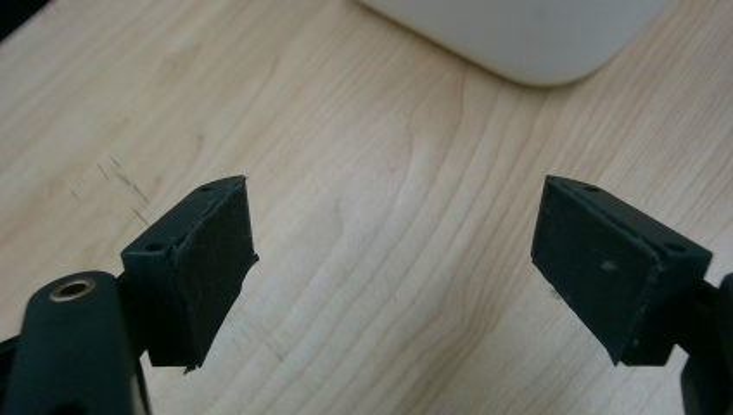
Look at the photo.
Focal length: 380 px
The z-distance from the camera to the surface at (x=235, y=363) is 15.5 centimeters.
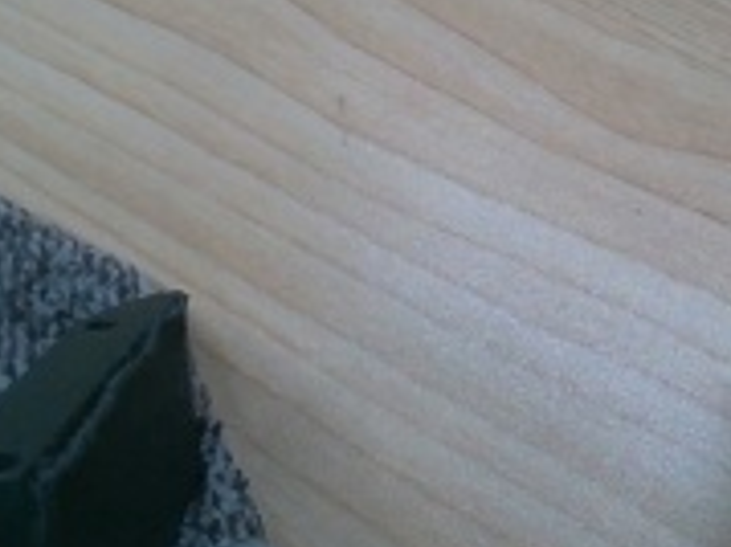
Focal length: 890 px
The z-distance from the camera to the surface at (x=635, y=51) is 13.7 centimeters.
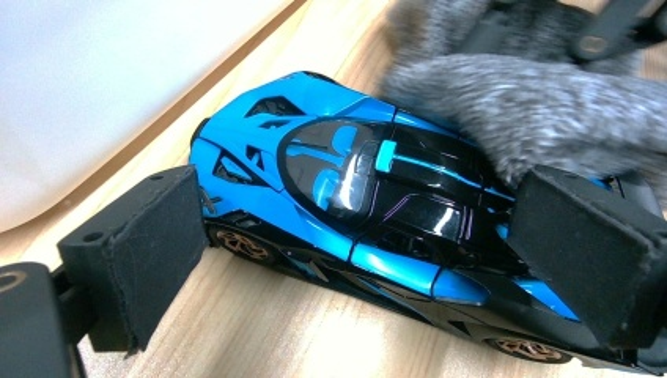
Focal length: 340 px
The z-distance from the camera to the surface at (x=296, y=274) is 10.6 centimeters.
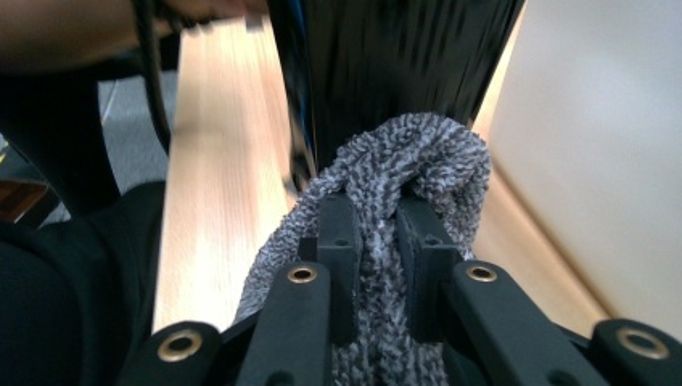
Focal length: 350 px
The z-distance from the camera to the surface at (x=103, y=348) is 21.7 centimeters.
